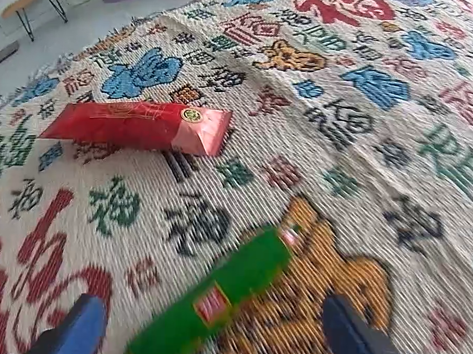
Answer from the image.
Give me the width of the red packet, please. ~3.0 cm
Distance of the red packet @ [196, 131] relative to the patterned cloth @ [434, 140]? ~15.7 cm
